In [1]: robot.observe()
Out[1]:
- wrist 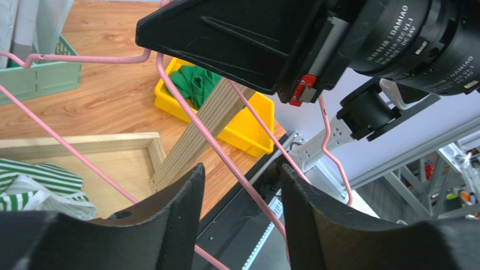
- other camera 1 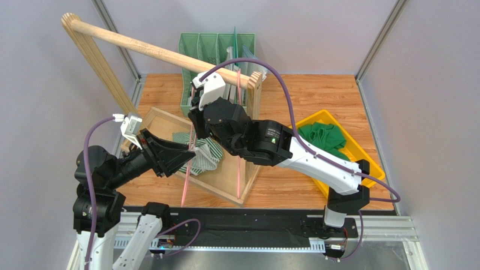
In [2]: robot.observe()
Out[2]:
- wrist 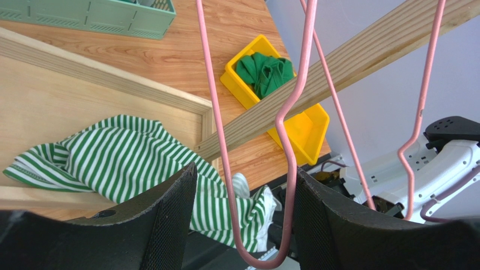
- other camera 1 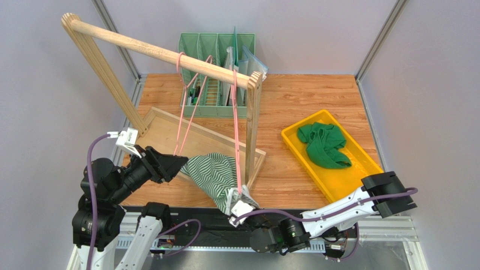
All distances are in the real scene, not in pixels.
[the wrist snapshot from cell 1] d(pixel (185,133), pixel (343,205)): 13.4 inches
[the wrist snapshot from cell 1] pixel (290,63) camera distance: 5.1 inches
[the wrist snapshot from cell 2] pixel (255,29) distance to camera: 34.2 inches
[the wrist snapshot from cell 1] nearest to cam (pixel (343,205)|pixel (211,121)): pixel (343,205)
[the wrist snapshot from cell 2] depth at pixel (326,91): 11.4 inches
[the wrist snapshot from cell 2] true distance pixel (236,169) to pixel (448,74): 25.2 inches
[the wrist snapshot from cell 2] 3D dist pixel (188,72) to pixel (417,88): 26.3 inches
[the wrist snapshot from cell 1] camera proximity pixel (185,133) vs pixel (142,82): pixel (185,133)
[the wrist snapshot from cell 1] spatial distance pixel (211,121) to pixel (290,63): 8.9 inches
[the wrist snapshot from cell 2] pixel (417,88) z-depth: 28.3 inches
